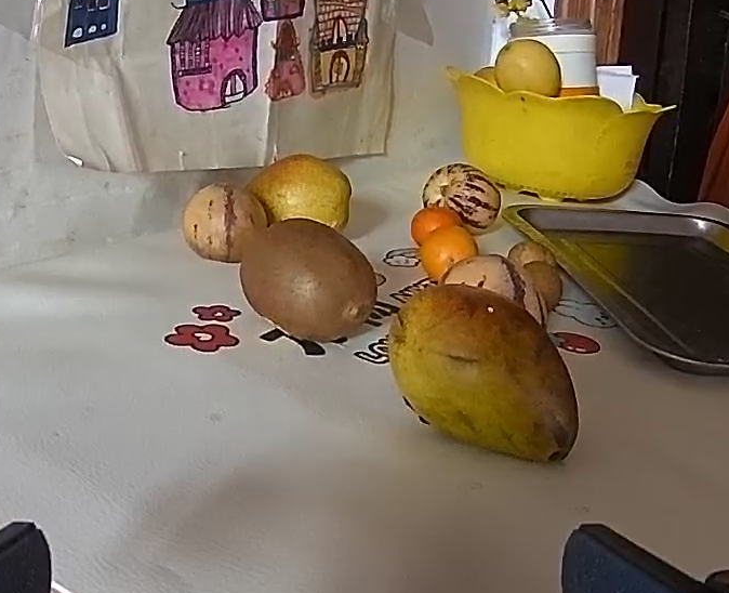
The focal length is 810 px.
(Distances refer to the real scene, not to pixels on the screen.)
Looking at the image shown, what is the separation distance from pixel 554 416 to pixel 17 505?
0.172m

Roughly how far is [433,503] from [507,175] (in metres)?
0.505

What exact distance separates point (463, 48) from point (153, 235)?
0.442 m

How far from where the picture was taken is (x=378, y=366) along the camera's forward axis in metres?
0.337

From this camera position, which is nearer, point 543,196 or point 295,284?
point 295,284

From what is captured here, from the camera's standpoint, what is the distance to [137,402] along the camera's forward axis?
11.02 inches

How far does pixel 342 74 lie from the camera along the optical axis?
611 mm

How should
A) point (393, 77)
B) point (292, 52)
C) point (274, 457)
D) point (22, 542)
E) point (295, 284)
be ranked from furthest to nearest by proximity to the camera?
1. point (393, 77)
2. point (292, 52)
3. point (295, 284)
4. point (274, 457)
5. point (22, 542)

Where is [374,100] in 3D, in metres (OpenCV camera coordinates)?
(0.010, -0.165, 0.663)

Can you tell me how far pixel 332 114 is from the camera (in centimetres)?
61.3

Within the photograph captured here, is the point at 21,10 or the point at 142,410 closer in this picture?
the point at 142,410

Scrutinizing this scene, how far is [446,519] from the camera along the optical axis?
0.233 m

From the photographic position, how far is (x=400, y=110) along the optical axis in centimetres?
71.6

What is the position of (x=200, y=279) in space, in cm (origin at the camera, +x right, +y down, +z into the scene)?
(-8.5, -0.9, 41.1)

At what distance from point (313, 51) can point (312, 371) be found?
1.068ft

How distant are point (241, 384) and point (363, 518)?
0.305ft

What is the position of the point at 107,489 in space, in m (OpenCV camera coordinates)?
(-0.076, 0.057, 0.226)

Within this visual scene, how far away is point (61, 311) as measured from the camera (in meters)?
0.347

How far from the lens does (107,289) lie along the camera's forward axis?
1.255 ft

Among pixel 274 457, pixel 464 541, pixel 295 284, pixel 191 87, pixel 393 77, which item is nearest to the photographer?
pixel 464 541

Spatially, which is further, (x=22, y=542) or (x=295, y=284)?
(x=295, y=284)

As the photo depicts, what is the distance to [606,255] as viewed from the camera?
0.547 meters

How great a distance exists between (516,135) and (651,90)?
0.411 meters
